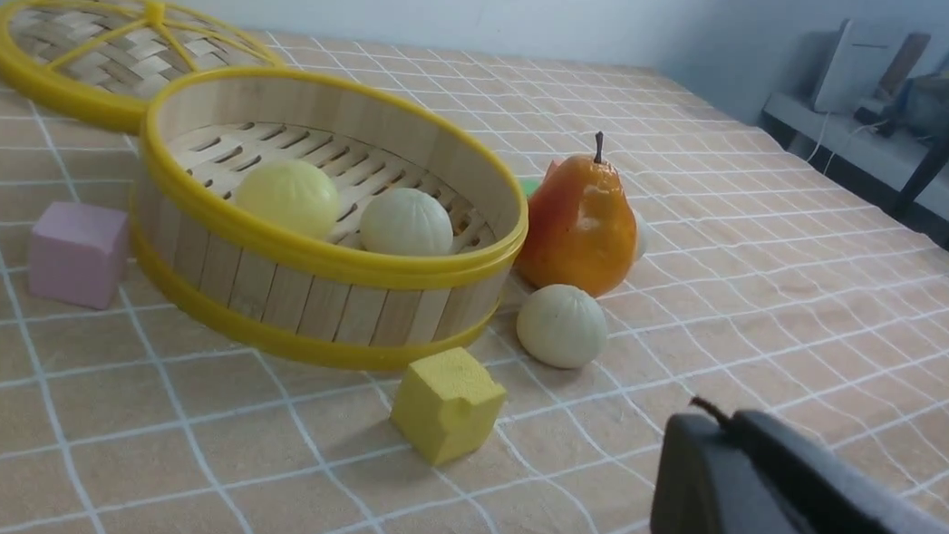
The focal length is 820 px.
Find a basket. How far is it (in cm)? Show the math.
Location: (335, 305)
Edge pixels: (141, 166), (507, 276)
Span in the image = sqrt((507 - 141)^2 + (276 - 166)^2) = 382 px
Actual span ≈ 19.5 cm
Distance = focal length * actual span / span in the image = 820 * 19.5 / 382 = 41.9 cm
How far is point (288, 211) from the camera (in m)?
0.412
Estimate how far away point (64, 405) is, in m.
0.332
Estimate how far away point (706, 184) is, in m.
0.802
